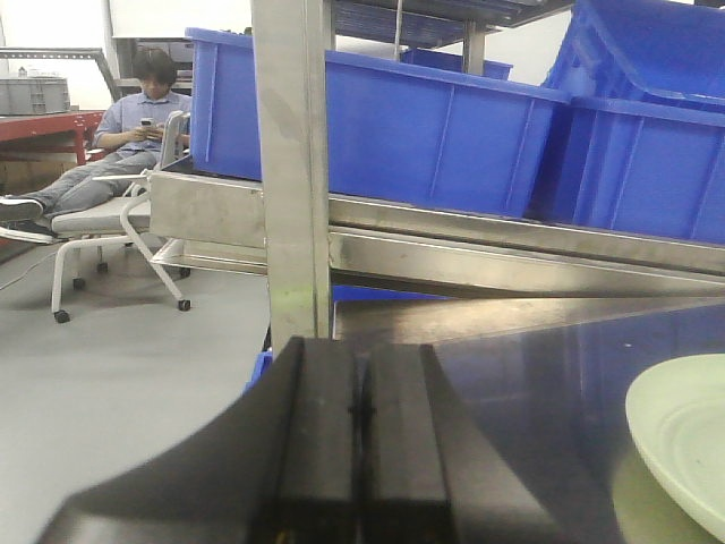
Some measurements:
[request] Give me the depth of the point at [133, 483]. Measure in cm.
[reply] I'd estimate 6.4 centimeters.
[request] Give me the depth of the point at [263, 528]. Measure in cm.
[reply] I'd estimate 6.4 centimeters.
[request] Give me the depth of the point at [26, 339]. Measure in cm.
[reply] I'd estimate 220.5 centimeters.
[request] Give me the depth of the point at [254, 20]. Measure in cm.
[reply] I'd estimate 49.4 centimeters.
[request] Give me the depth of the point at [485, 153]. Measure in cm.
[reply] I'd estimate 69.3 centimeters.
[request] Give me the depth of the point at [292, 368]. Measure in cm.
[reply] I'd estimate 10.0 centimeters.
